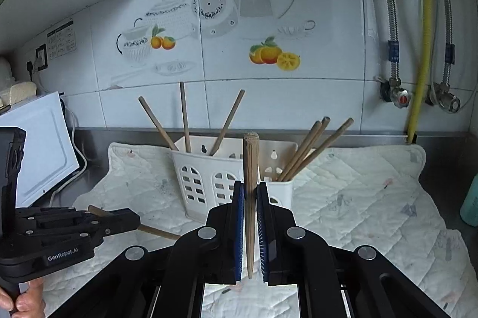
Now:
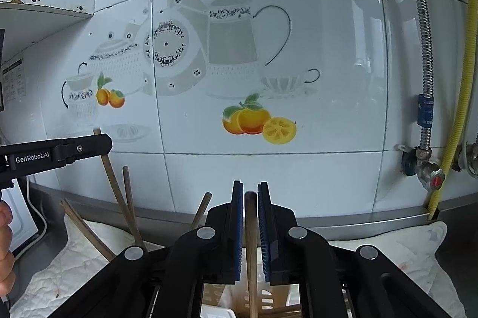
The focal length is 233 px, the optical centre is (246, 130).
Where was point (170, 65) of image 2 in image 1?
[212, 18]
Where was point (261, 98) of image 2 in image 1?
[276, 39]
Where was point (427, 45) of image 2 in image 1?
[391, 5]
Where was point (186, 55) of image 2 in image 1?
[224, 11]
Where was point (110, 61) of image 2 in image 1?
[164, 16]
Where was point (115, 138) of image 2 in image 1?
[165, 72]
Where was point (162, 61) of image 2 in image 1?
[206, 15]
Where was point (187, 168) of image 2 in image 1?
[221, 90]
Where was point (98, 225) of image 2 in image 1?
[142, 147]
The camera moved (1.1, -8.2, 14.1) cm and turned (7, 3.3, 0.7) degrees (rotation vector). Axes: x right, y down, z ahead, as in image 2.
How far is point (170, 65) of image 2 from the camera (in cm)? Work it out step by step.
In image 1: (212, 18)
Lens distortion: too large to triangulate
Depth by eye ≈ 30.8 cm
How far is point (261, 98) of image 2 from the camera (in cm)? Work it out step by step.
In image 1: (276, 39)
Lens distortion: too large to triangulate
Depth by eye ≈ 30.4 cm
